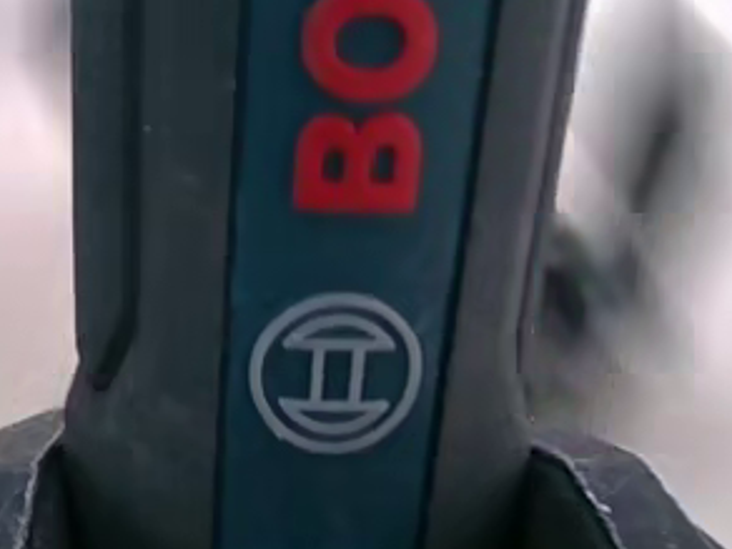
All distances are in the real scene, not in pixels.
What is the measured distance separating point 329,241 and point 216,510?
21 millimetres

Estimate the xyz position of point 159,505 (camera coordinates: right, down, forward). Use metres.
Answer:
(-0.015, 0.016, 0.069)

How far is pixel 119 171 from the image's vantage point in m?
0.064

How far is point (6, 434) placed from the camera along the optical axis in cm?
7.5

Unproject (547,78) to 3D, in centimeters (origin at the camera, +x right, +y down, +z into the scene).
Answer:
(1.1, -1.2, 6.5)

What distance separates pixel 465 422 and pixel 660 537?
0.015 meters

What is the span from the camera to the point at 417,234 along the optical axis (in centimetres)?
6.4

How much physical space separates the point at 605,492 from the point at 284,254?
3.0 cm

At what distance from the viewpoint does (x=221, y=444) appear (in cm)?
6.6

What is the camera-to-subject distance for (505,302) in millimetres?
69

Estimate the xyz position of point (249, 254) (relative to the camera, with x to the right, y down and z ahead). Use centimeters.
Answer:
(-0.7, -0.1, 6.2)

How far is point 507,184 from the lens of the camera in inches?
2.59

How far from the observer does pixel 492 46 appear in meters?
0.063

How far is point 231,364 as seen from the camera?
0.211ft

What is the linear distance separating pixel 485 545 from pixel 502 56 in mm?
36

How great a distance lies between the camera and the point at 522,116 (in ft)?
0.213

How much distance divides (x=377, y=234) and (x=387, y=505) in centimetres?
2.0
